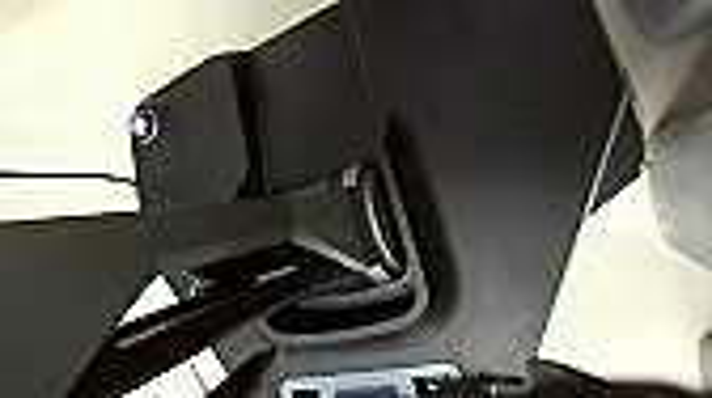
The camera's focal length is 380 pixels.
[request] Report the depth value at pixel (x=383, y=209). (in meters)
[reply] 0.373 m
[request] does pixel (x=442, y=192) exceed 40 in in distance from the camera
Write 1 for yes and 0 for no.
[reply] 0
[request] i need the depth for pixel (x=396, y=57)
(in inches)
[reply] 16.9 in
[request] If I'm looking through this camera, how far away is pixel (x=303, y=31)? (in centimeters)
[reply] 54.3 cm
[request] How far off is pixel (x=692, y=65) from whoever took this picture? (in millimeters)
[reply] 548 mm
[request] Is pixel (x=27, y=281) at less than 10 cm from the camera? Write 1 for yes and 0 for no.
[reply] 0
